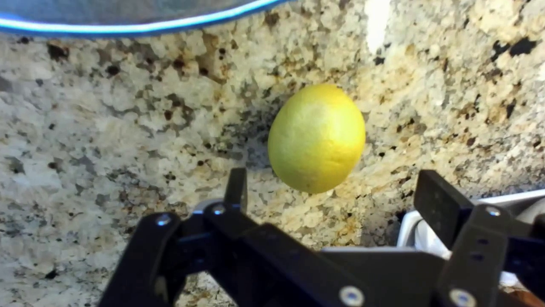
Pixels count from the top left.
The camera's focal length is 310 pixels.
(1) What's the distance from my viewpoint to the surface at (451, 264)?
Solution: roughly 7.9 cm
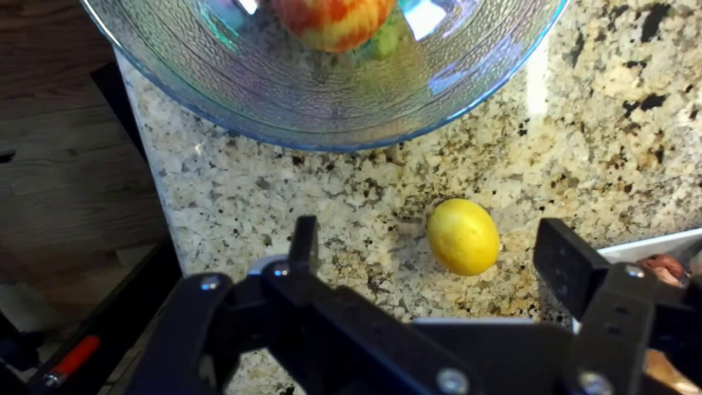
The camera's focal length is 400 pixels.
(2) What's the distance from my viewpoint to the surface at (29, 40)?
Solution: roughly 115.5 cm
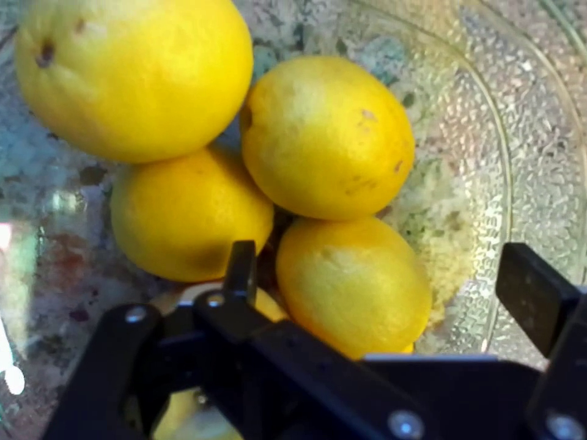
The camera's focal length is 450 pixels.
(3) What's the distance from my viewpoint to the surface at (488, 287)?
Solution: roughly 22.9 cm
